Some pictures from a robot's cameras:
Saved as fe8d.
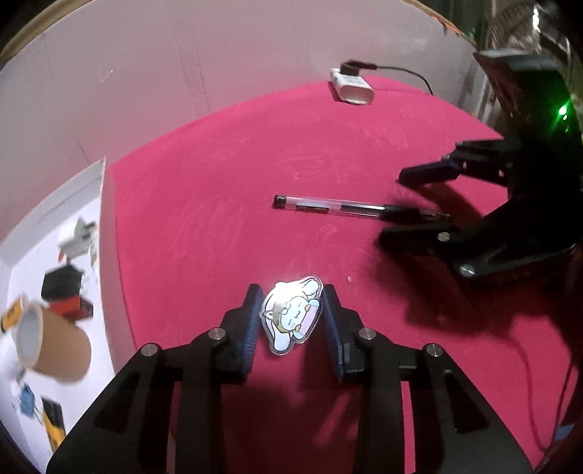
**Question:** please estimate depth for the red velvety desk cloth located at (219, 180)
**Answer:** ~8 inches

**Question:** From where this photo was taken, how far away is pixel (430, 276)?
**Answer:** ~5 inches

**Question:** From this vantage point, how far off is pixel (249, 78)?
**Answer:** ~11 inches

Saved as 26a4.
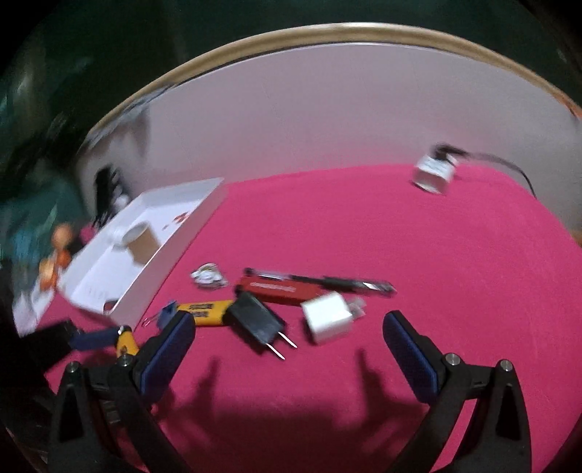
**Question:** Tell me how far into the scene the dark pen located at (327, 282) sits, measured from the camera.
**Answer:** ~8 inches

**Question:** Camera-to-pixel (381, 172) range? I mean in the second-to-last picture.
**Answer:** ~8 inches

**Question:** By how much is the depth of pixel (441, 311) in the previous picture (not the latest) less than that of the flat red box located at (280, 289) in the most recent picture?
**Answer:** 3 inches

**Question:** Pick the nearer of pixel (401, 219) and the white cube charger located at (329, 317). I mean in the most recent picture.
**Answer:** The white cube charger located at (329, 317)

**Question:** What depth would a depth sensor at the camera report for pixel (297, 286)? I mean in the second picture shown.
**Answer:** ~8 inches

